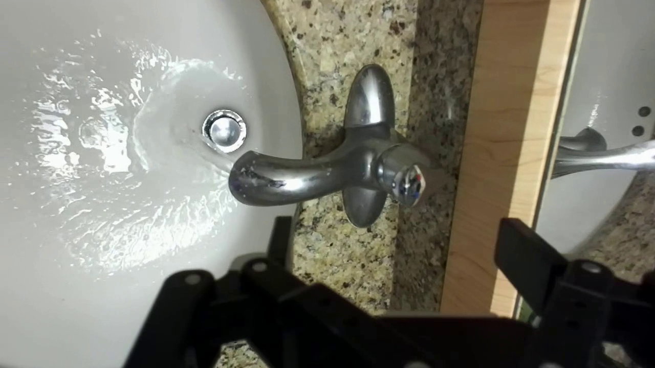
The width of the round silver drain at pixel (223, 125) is 0.053 meters.
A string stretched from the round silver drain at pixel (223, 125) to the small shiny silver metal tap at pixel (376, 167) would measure 0.235 meters.
